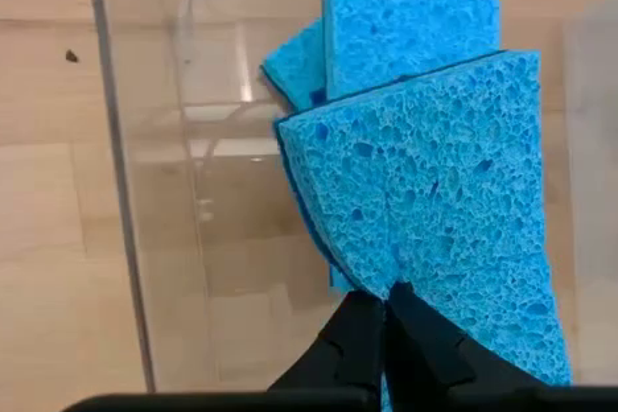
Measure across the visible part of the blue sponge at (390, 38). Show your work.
Real size ~ 5.6 cm
Edge pixels: (326, 41), (500, 34)
Size in the image = sqrt((500 - 326)**2 + (41 - 34)**2) = 174 px
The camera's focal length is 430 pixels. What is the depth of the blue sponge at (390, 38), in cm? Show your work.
Distance = focal length * real size / size in the image = 430 * 5.6 / 174 = 13.8 cm
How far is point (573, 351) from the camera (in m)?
0.23
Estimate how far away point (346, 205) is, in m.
0.10
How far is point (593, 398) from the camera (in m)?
0.04
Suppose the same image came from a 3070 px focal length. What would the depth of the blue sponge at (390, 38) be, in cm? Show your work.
Distance = focal length * real size / size in the image = 3070 * 5.6 / 174 = 98.8 cm
